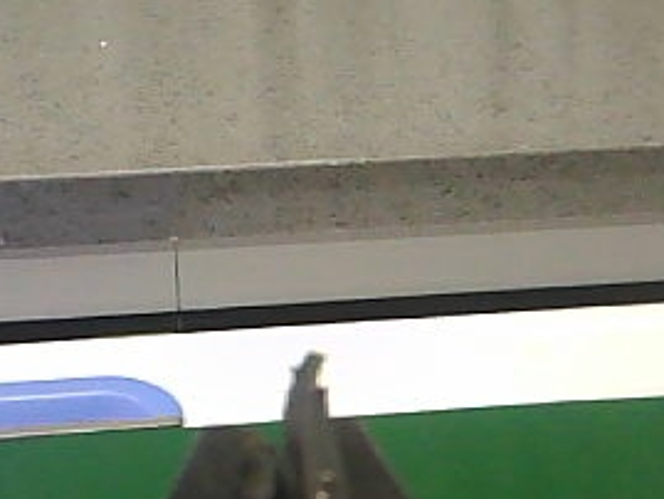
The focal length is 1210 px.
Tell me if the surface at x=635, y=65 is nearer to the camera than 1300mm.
Yes.
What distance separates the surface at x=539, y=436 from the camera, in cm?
Roughly 44.3cm.
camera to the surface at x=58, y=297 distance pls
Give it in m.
Roughly 0.619m.
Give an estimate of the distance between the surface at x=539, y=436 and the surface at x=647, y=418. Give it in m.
Roughly 0.042m.
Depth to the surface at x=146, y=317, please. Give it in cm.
Roughly 63.3cm.
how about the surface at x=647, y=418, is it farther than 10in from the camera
Yes.
